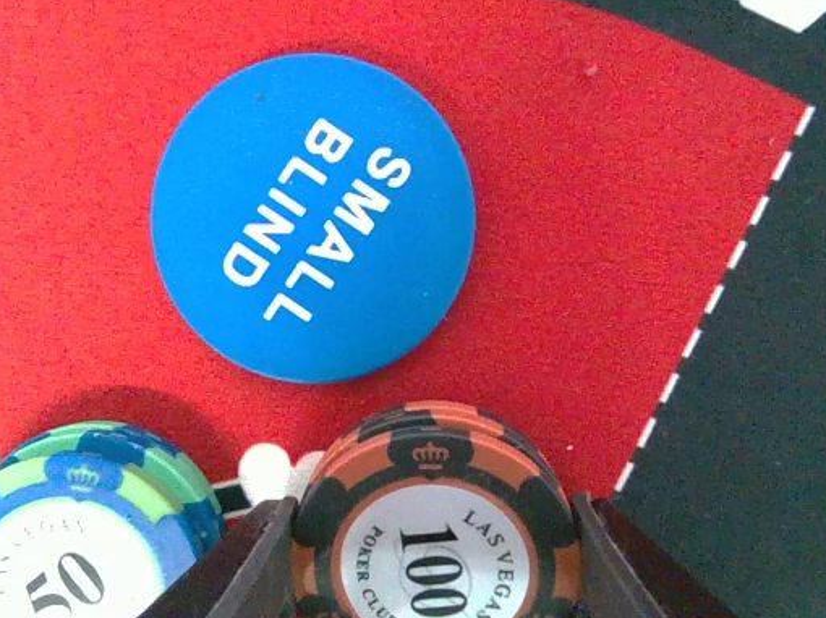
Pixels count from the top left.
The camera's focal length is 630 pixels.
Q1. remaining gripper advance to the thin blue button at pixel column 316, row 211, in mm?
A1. About 17 mm, forward only.

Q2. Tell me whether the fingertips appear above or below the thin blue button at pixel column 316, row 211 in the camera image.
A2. The fingertips appear below the thin blue button at pixel column 316, row 211 in the camera image.

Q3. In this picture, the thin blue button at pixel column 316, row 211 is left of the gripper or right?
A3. Confirmed: left.

